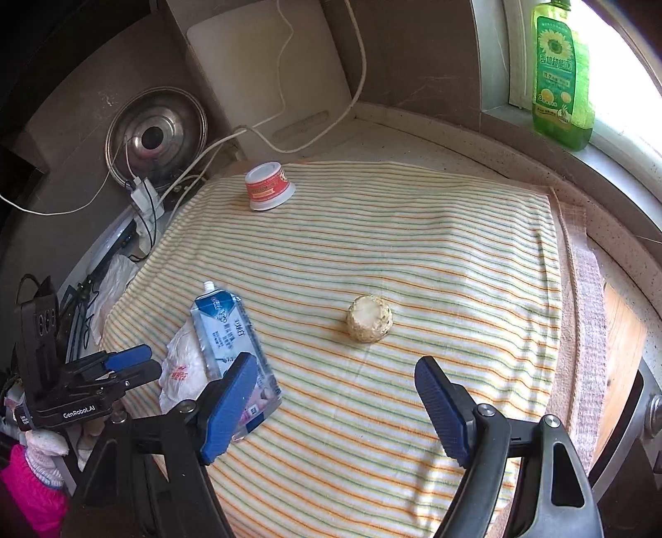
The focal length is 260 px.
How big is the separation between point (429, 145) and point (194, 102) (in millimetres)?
597

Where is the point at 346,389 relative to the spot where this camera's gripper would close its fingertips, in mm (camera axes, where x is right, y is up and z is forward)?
(8, -37, 41)

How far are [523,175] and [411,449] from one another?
356 millimetres

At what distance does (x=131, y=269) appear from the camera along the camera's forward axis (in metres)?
0.39

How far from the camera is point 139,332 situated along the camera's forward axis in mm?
268

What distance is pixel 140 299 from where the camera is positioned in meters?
0.30

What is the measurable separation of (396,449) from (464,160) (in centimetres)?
39.6

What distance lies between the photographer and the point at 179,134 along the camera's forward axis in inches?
19.09

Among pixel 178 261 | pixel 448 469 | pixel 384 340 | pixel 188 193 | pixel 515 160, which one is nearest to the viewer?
pixel 448 469

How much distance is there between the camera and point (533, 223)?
0.647ft

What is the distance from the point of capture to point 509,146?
25.6 cm

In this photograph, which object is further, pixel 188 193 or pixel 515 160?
pixel 188 193

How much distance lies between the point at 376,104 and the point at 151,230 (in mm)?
533

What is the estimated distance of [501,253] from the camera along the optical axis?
0.632 ft

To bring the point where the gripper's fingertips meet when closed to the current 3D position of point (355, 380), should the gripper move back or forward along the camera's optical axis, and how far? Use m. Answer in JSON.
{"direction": "forward", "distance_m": 0.043}

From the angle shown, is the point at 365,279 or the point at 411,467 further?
the point at 365,279

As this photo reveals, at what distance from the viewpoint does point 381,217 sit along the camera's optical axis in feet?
0.88

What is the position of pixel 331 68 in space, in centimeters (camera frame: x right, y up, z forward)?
(-0.4, 46.7, 39.9)

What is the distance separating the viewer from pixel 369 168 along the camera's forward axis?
328mm

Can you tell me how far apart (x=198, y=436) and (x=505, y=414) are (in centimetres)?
17.1

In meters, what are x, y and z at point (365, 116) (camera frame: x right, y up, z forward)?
(0.075, 0.383, 0.478)

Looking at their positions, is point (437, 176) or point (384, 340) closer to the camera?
point (384, 340)

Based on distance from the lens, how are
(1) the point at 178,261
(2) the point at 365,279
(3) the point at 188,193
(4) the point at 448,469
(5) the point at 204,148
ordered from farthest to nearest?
(5) the point at 204,148 > (3) the point at 188,193 > (1) the point at 178,261 > (2) the point at 365,279 > (4) the point at 448,469

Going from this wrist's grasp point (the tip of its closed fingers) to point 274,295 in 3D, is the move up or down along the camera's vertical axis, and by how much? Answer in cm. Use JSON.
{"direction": "up", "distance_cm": 2.7}

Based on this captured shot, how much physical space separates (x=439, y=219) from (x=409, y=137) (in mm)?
267

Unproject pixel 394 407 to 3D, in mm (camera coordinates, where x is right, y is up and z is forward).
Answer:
(41, -81, 153)

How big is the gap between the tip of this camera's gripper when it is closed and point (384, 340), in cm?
6.7
